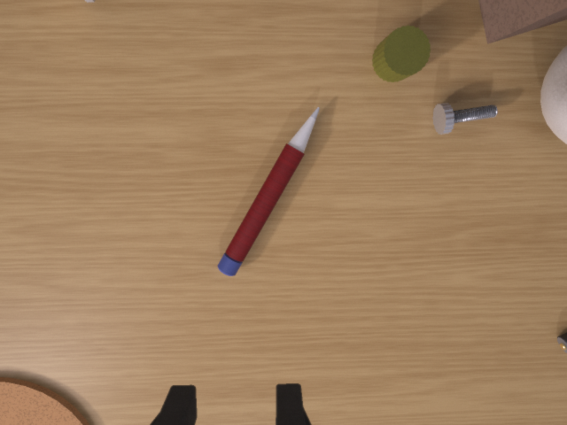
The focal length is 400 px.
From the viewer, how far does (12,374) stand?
207mm

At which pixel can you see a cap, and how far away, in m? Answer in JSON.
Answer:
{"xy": [401, 54], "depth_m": 0.171}

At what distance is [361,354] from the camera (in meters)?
0.214

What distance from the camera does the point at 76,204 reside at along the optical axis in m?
0.194

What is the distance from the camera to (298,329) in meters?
0.210

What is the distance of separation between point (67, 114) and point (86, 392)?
143 millimetres

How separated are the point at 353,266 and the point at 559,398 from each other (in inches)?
5.58

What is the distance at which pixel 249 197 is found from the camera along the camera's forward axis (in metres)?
0.197

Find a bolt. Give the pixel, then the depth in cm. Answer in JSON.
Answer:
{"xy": [457, 116], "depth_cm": 18.6}

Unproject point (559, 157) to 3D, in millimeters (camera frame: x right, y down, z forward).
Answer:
(139, -28, 201)

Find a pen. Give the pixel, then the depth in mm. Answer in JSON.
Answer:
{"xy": [266, 199], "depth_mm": 188}

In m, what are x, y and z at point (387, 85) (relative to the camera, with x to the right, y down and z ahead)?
(0.050, -0.061, 0.191)

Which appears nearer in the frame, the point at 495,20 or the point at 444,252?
the point at 495,20

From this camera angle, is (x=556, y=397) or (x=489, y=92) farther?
(x=556, y=397)

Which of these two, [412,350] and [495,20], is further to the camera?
[412,350]

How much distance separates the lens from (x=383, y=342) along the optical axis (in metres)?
0.213

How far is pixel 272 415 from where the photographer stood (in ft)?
0.714

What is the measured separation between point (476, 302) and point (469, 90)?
4.29 inches

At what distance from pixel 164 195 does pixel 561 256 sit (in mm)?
207

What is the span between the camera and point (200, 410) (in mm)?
215
